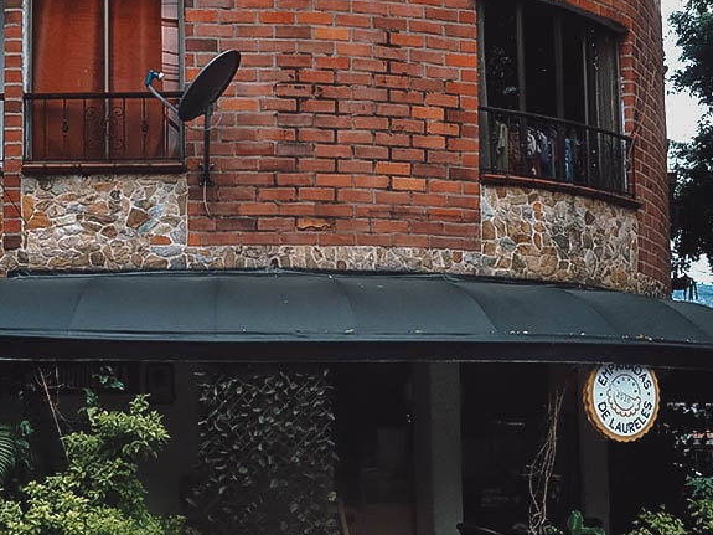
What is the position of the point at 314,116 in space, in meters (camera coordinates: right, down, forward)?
(-0.35, -1.27, 12.58)

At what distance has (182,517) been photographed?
430 inches

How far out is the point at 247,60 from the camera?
12.6 meters

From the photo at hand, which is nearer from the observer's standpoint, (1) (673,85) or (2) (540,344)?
(2) (540,344)

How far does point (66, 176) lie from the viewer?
41.0 ft

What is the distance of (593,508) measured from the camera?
14797 mm

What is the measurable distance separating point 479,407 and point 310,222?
3120 millimetres

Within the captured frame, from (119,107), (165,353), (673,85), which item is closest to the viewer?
(165,353)

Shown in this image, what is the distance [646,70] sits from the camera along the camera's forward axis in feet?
50.0

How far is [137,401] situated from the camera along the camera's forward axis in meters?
10.8

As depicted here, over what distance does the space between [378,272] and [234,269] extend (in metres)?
1.21

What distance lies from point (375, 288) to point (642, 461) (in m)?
4.53

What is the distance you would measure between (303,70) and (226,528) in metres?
4.02

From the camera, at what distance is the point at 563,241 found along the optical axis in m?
13.5

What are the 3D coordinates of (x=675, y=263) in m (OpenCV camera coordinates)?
(6.43, -0.07, 29.87)

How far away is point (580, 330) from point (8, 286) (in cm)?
453

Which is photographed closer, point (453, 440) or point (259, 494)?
point (259, 494)

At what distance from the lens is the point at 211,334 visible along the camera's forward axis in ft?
35.7

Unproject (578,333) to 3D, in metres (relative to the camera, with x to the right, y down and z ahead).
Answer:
(1.74, 0.52, 11.61)

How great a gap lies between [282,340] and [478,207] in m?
2.84

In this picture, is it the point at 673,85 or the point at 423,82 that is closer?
the point at 423,82

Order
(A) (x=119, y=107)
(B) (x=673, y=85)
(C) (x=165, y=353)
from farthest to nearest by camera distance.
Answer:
(B) (x=673, y=85), (A) (x=119, y=107), (C) (x=165, y=353)

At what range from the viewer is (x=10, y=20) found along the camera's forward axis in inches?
498
